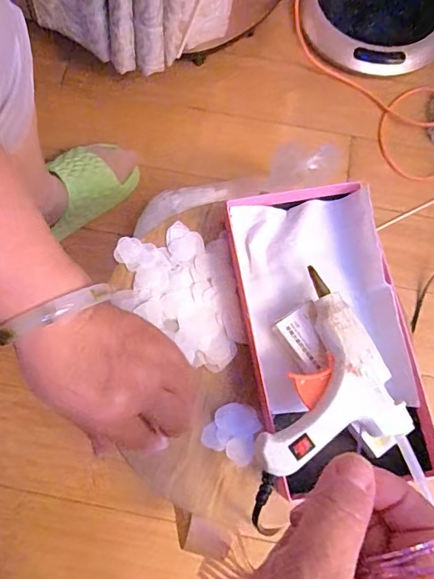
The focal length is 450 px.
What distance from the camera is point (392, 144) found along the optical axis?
78.8 cm

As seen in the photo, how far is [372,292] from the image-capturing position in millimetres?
367

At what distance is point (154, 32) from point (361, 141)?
0.391m

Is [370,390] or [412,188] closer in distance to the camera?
[370,390]

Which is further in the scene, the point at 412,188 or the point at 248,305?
the point at 412,188

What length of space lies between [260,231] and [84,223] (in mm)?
383

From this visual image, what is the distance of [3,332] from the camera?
250 mm

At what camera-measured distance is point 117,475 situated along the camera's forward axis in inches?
23.76

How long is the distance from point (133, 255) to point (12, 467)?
0.405 meters

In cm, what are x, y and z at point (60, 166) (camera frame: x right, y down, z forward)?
(-22.4, -17.4, 61.8)

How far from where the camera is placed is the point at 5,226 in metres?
0.234

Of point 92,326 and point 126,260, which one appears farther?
point 126,260

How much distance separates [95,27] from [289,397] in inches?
22.42

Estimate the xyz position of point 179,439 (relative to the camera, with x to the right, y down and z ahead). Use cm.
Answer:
(-2.9, 11.1, 33.5)

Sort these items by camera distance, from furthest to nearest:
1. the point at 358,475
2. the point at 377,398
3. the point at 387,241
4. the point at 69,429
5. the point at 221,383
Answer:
the point at 387,241, the point at 69,429, the point at 221,383, the point at 377,398, the point at 358,475

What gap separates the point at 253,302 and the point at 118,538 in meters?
0.421

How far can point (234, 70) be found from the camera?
0.782 metres

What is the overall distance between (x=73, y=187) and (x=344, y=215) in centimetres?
40.1

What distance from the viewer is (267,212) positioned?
0.380m

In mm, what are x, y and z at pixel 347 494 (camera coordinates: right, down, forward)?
(50, 80, 183)

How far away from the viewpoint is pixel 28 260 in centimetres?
24.5

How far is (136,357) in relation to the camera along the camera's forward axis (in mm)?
276

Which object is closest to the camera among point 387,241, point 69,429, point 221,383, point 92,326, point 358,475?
point 358,475
